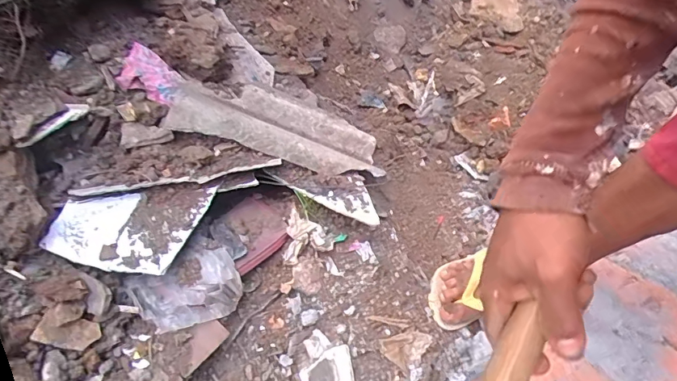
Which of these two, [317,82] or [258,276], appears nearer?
[258,276]

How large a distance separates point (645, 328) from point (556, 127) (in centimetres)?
50.1

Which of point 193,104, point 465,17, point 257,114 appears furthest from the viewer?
point 465,17

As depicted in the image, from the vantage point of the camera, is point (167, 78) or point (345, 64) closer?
point (167, 78)

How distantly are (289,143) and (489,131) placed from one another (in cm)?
47.8

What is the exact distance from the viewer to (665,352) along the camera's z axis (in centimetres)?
60.4

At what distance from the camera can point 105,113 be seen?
0.59 meters

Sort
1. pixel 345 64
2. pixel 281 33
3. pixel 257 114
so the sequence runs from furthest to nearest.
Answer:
1. pixel 345 64
2. pixel 281 33
3. pixel 257 114

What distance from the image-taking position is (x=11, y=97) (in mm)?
538

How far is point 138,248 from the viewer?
0.56 m

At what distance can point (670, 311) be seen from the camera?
0.65m

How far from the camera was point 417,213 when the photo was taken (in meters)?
0.78

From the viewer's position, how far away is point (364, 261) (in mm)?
682

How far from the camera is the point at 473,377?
0.68 meters

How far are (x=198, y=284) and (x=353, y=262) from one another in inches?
9.05

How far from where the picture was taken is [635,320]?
2.069 ft

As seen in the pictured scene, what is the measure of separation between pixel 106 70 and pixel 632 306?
80.9 cm

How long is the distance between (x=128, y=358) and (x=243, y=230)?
0.691 ft

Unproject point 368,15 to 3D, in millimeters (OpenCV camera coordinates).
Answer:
(68, -392, 1011)

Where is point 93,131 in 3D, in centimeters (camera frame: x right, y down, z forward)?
(-32.8, -7.8, 60.2)

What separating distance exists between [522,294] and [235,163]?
0.44 meters

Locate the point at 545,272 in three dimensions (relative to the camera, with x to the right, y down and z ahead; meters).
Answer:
(0.124, 0.049, 0.269)

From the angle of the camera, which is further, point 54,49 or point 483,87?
point 483,87
